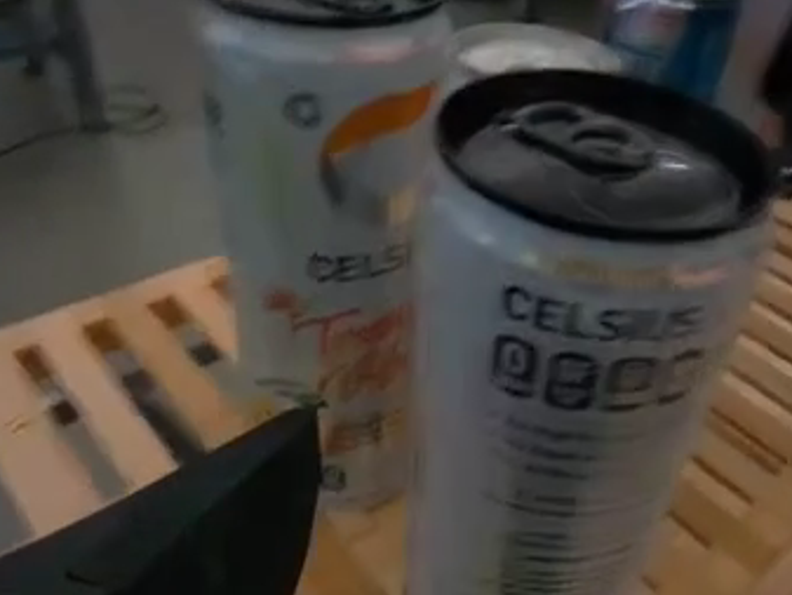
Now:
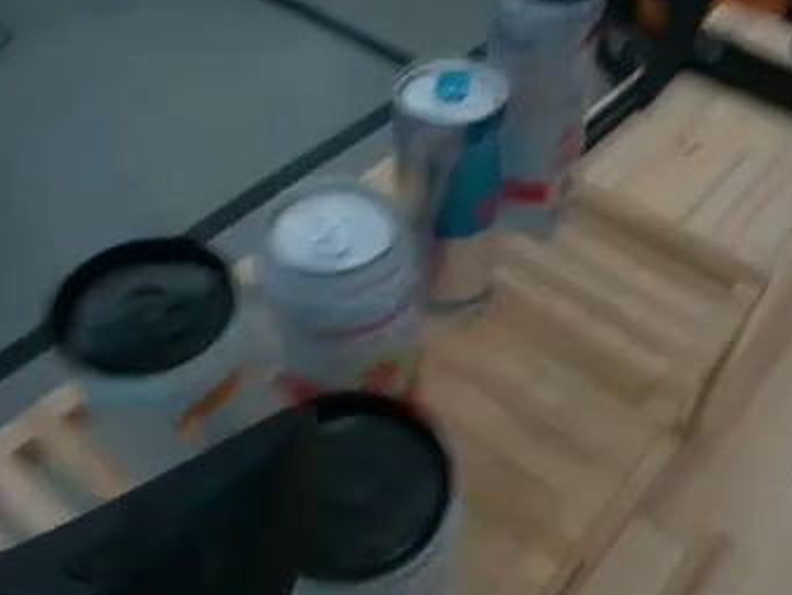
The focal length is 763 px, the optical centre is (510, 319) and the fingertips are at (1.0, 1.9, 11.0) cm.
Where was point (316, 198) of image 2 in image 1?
[514, 41]
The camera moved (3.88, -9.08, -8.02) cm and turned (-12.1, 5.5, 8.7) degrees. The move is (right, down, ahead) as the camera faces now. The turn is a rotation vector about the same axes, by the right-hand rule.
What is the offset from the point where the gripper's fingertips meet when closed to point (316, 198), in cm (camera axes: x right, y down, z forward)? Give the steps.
Match in image 1: (514, 41)
Lens distortion: small
With the camera's turn undone = (514, 41) rotated by (12.1, -5.5, -8.7) degrees = (377, -153)
Parallax in y = -153 - 198 = -351 px
Pixels from centre = -153 - 319 = -472 px
Depth = (focal length * move down - pixels from centre * move ahead) / parallax = (763 * (-9.08) - (-472) * (-8.02)) / (-351) = (-6928.04 - 3785.44) / (-351) = -10713.48 / (-351) = 30.5 cm
Right of the camera = (x - centre x) * depth / focal length = (316 - 510) * 30.5 / 763 = -7.8 cm
Down from the camera = (y - centre y) * depth / focal length = (198 - 319) * 30.5 / 763 = -4.8 cm
From the fingertips = (right, down, depth) - fingertips = (-7.8, -4.8, 30.5) - (1.0, 1.9, 11.0) = (-8.8, -6.7, 19.5) cm
If I closed now, would that point be between the fingertips? no
